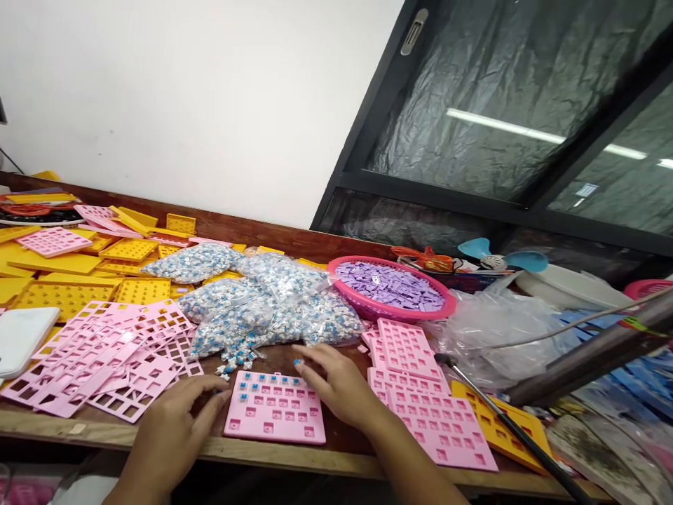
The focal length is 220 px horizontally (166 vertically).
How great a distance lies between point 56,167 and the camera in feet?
1.73

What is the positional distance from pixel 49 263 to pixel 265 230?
1.943 ft

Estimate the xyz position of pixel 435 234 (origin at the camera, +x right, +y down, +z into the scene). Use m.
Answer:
(0.407, -0.102, 1.097)

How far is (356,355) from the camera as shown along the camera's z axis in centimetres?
50.8

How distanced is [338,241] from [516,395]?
2.103ft

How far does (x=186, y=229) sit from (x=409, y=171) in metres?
0.89

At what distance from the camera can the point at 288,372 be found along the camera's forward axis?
0.40 m

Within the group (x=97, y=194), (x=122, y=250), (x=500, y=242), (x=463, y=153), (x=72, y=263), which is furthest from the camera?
(x=500, y=242)

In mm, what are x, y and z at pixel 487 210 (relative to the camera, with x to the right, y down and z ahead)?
(559, -214, 1027)

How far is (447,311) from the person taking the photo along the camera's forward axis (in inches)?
25.14

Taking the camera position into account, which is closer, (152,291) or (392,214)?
(152,291)

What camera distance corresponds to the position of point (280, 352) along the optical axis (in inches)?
17.44

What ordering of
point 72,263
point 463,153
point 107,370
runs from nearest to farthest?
point 107,370 < point 72,263 < point 463,153

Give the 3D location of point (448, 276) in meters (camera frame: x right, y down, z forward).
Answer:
(0.348, 0.105, 0.837)

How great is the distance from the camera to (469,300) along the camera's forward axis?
58.4 centimetres

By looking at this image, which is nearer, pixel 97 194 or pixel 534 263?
pixel 97 194

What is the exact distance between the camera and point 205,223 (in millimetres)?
745

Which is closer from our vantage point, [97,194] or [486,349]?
[486,349]

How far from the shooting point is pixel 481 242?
1026 millimetres

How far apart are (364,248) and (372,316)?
41.2 cm

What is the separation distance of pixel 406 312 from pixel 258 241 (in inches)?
22.28

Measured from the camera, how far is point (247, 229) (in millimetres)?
782

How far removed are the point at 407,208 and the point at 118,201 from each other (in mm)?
1095
